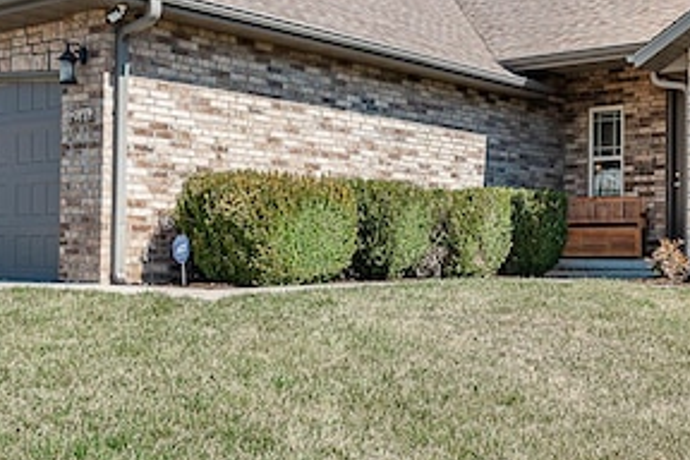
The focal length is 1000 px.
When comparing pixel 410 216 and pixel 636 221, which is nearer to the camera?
pixel 410 216

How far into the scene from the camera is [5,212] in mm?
12568

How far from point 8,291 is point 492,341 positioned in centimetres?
474

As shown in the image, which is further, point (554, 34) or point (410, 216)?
point (554, 34)

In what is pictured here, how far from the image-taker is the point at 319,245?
36.6ft

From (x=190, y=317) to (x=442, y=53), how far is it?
7.55 meters

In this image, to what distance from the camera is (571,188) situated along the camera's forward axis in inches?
640

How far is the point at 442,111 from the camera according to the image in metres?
14.7

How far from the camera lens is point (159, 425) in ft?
17.3

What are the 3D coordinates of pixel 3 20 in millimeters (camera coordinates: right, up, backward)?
(-3861, 2389, -11866)

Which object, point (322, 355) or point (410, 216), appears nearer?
point (322, 355)

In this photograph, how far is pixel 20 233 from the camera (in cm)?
1234

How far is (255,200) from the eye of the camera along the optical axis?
34.9 ft

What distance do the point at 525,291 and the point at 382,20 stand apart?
21.1 feet

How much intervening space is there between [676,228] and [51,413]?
1121cm

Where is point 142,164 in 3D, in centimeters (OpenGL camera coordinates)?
(-219, 72, -1123)

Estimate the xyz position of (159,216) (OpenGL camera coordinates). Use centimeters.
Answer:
(-204, 15, -1136)

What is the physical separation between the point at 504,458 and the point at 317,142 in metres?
8.42

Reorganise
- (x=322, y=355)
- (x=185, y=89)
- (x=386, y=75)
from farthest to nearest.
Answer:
(x=386, y=75), (x=185, y=89), (x=322, y=355)

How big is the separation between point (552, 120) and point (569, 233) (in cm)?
241

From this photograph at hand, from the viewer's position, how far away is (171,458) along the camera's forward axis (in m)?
4.81

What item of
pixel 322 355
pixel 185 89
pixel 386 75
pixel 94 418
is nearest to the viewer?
pixel 94 418

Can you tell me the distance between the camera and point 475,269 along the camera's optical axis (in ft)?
43.0
